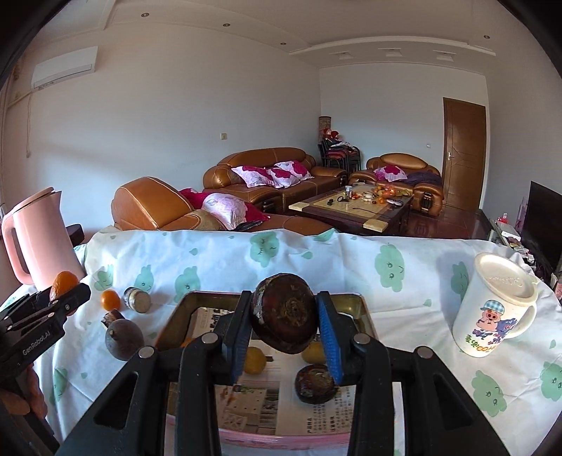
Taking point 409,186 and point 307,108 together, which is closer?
point 409,186

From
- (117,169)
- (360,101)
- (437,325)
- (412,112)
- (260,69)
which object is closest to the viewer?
(437,325)

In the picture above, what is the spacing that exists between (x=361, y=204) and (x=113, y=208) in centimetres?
214.2

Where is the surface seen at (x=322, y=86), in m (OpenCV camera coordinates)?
(0.839, -3.392, 3.767)

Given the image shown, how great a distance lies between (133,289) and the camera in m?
0.251

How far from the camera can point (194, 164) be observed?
2.384 m

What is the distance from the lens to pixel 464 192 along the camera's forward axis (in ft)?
9.555

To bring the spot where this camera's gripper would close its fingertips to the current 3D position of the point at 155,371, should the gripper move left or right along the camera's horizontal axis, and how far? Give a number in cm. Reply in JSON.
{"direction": "left", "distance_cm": 4.7}

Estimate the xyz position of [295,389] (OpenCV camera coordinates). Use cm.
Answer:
(1.0, 12.5, 15.1)

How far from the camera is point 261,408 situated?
0.477 feet

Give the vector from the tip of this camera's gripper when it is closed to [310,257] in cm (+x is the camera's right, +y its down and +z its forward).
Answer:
(3.3, -1.6, 15.1)

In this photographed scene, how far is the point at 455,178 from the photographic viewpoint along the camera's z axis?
9.665 ft

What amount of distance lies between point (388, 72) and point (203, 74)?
3.389 m

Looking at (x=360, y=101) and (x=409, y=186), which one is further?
(x=360, y=101)

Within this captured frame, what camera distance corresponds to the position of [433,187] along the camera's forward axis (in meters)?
2.525

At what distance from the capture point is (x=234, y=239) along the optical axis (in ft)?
1.023

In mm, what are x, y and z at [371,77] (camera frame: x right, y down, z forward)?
(1738, -3270, 3108)

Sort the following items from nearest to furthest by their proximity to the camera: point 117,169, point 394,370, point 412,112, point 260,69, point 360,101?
point 394,370 → point 117,169 → point 260,69 → point 412,112 → point 360,101

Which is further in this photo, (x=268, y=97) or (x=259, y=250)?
(x=268, y=97)

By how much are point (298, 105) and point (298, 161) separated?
1264mm

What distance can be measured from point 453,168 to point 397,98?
5.567 ft

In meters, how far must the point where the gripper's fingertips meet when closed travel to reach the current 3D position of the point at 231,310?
0.138

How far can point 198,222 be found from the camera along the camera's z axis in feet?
3.608

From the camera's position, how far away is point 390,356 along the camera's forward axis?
7.0 centimetres

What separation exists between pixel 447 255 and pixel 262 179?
2.277 meters

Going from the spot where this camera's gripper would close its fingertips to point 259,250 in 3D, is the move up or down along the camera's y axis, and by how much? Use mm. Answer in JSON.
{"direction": "up", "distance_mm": 24}

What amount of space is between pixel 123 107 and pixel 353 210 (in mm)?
2501
